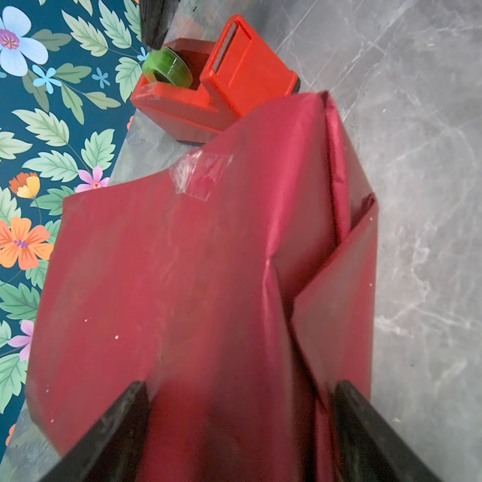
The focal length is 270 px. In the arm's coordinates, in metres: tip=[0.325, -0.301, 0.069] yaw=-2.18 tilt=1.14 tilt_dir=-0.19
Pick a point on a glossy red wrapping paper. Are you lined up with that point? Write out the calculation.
Glossy red wrapping paper: pixel (208, 293)
Where the gripper would land if it went straight down: (241, 399)
Offset right in the picture ≈ 0.009 m (as if seen from straight overhead; perspective puts the point's pixel left of the landing spot)
Offset up in the picture ≈ 0.027 m
Picture right, in the arm's axes = (cos(yaw), sin(yaw)) = (cos(-2.18), sin(-2.18)) = (-0.572, -0.820)
Picture up, in the arm's axes = (-sin(yaw), cos(yaw)) = (0.820, -0.572)
Move = offset right * picture right + offset up * picture up = 0.009 * (-0.572, -0.820) + 0.027 * (0.820, -0.572) = (0.017, -0.023) m
Goal = tip + move = (0.325, -0.301) + (0.017, -0.023) = (0.342, -0.324) m
Distance to move = sqrt(0.017^2 + (-0.023)^2) = 0.029 m
Lined up (within 0.02 m)? 0.029 >= 0.02, so no
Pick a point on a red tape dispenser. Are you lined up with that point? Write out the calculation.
Red tape dispenser: pixel (240, 76)
Where the gripper would land if it went straight down: (241, 399)
Offset right in the picture ≈ 0.002 m
Offset up in the picture ≈ 0.175 m
Picture right, in the arm's axes = (cos(yaw), sin(yaw)) = (cos(-2.18), sin(-2.18)) = (-0.572, -0.820)
Picture up, in the arm's axes = (-sin(yaw), cos(yaw)) = (0.820, -0.572)
Move = offset right * picture right + offset up * picture up = 0.002 * (-0.572, -0.820) + 0.175 * (0.820, -0.572) = (0.142, -0.102) m
Goal = tip + move = (0.325, -0.301) + (0.142, -0.102) = (0.467, -0.403) m
Distance to move = sqrt(0.142^2 + (-0.102)^2) = 0.175 m
Lined up (within 0.02 m)? 0.175 >= 0.02, so no
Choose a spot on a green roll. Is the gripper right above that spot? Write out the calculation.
Green roll: pixel (166, 69)
Where the gripper would land if it went straight down: (241, 399)
Offset right in the picture ≈ -0.056 m
Offset up in the picture ≈ 0.220 m
Picture right, in the arm's axes = (cos(yaw), sin(yaw)) = (cos(-2.18), sin(-2.18)) = (-0.572, -0.820)
Picture up, in the arm's axes = (-sin(yaw), cos(yaw)) = (0.820, -0.572)
Move = offset right * picture right + offset up * picture up = -0.056 * (-0.572, -0.820) + 0.220 * (0.820, -0.572) = (0.212, -0.080) m
Goal = tip + move = (0.325, -0.301) + (0.212, -0.080) = (0.537, -0.381) m
Distance to move = sqrt(0.212^2 + (-0.080)^2) = 0.227 m
Lined up (within 0.02 m)? 0.227 >= 0.02, so no
